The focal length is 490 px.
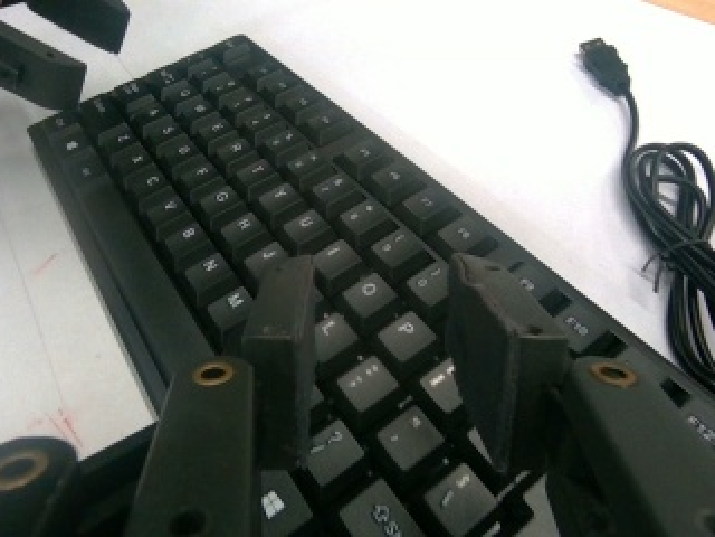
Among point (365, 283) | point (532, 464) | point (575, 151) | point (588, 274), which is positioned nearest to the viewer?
point (532, 464)

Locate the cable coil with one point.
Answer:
(704, 278)

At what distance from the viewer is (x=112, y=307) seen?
169 millimetres

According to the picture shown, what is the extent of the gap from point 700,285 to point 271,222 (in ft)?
0.498

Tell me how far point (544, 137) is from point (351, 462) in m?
0.183

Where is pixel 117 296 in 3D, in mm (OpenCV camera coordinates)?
(-86, 10, 171)

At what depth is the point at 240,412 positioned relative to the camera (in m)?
0.061

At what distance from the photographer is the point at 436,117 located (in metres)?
0.249

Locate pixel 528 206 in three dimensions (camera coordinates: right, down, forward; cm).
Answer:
(7.2, -2.6, 20.9)

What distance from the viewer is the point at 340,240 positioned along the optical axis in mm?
171

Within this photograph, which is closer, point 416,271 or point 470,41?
point 416,271

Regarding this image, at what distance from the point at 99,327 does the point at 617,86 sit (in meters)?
0.268

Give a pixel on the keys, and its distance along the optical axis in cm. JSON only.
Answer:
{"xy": [235, 168], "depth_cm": 20.1}

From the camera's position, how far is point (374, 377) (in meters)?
0.140

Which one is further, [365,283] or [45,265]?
[45,265]

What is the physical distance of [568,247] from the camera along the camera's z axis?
7.66 inches

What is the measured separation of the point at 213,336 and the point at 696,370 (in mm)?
153

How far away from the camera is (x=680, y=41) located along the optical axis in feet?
0.945

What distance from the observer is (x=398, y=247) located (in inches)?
6.60
